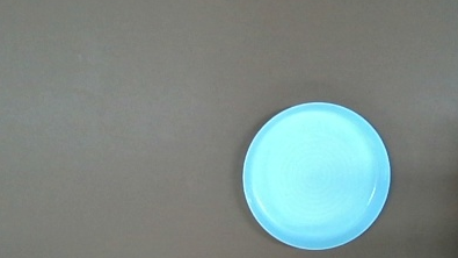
> How far into the scene is the light blue plate at (315, 171), counting from the camera?
[1] 115cm [2] 58cm
[2]
> Is the light blue plate at (315, 171)'s width under 9cm?
[1] No [2] Yes
[1]
